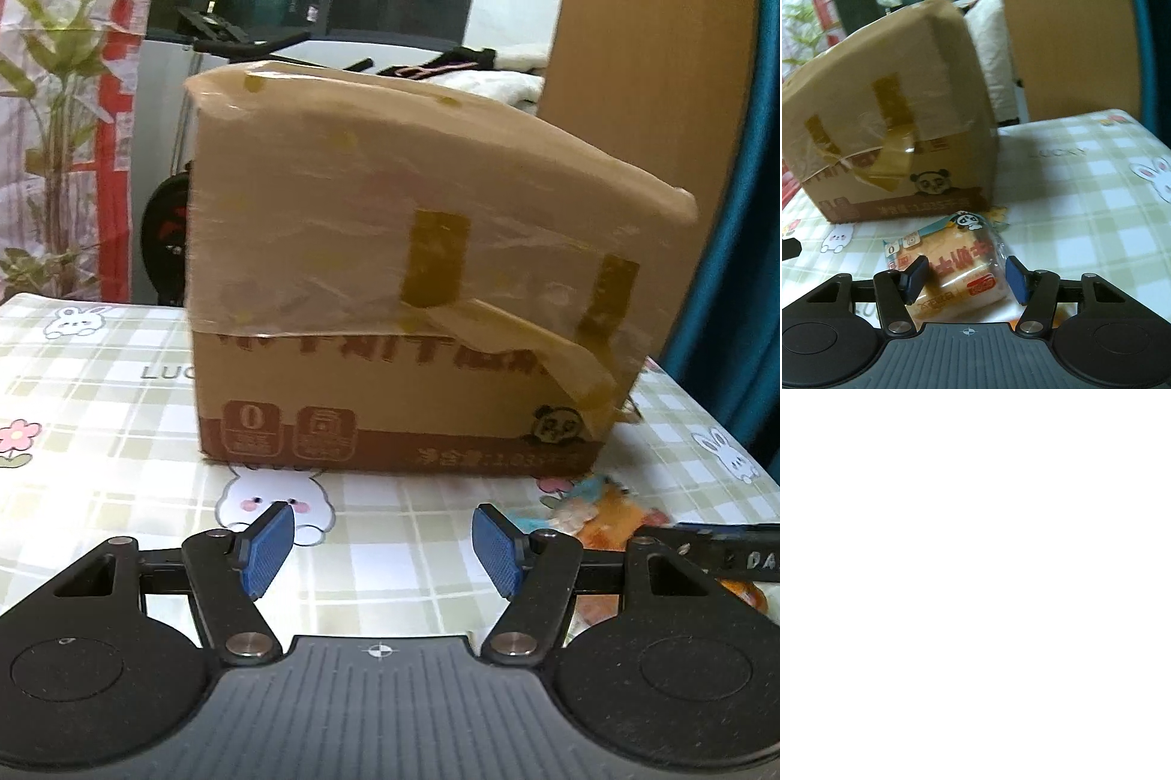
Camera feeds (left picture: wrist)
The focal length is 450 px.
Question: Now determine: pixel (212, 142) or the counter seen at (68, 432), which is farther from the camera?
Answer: The counter seen at (68, 432)

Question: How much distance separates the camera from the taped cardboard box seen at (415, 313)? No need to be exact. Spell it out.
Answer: Twenty-three centimetres

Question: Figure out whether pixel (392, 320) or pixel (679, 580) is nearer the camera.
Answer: Pixel (679, 580)

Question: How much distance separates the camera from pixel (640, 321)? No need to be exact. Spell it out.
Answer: Twenty-five centimetres

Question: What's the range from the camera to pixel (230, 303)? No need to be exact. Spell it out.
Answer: Twenty-one centimetres

